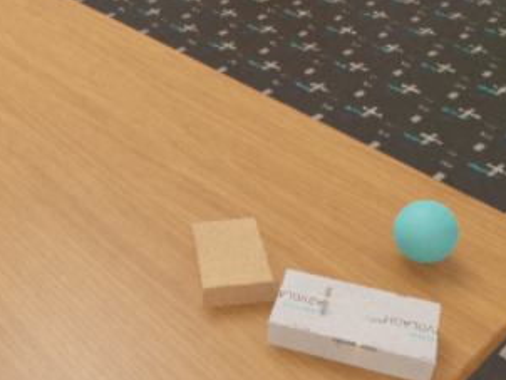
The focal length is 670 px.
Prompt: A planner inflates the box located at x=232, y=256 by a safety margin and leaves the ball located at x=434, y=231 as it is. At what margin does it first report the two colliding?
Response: 0.122 meters

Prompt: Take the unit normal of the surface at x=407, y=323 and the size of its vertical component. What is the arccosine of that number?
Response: 0 degrees

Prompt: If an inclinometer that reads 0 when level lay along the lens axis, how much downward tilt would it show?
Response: 37 degrees

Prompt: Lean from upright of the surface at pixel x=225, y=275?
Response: 90 degrees

